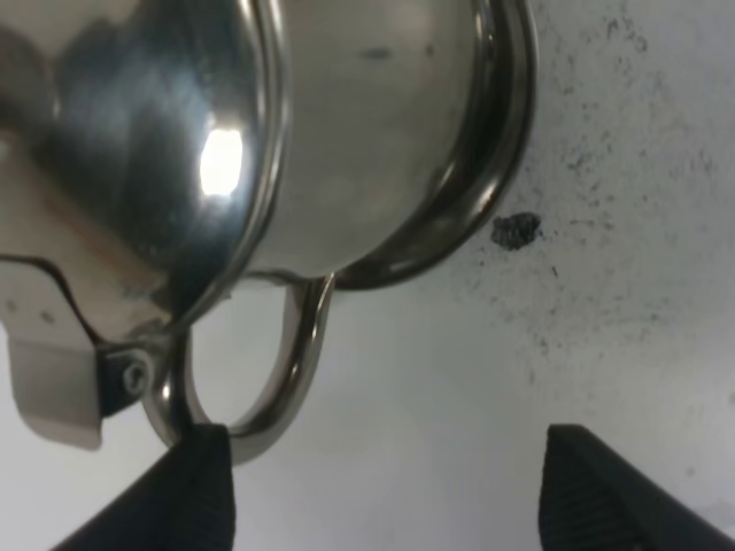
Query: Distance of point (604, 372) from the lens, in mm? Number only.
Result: 158
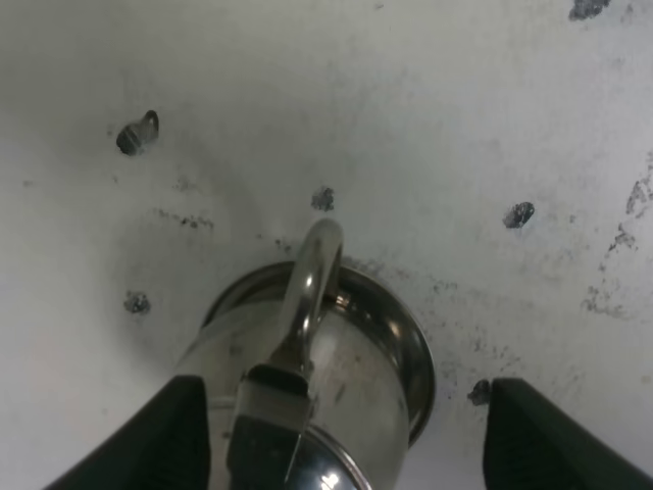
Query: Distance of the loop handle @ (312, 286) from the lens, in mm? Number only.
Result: 168
